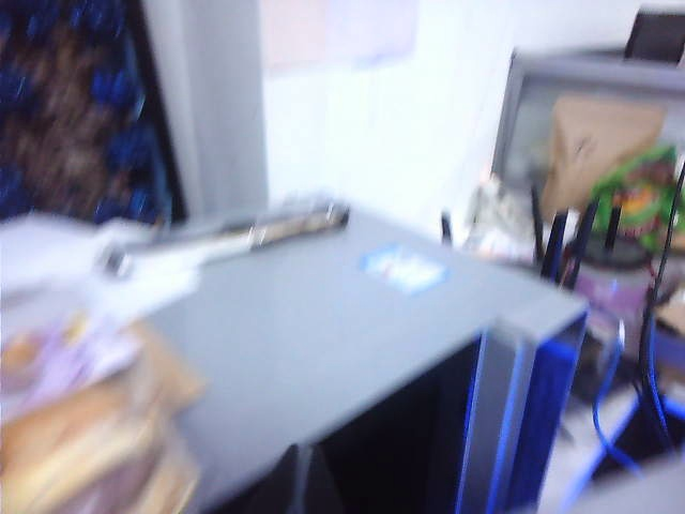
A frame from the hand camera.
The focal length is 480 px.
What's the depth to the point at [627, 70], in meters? 0.983 meters.
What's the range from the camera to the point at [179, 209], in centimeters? 61.5 centimeters.
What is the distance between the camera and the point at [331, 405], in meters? 0.258 meters.
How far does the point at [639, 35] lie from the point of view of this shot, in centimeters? 125.3 centimeters.
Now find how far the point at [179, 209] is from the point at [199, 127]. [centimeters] 19.4 centimeters.
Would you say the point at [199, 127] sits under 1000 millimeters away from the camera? Yes.
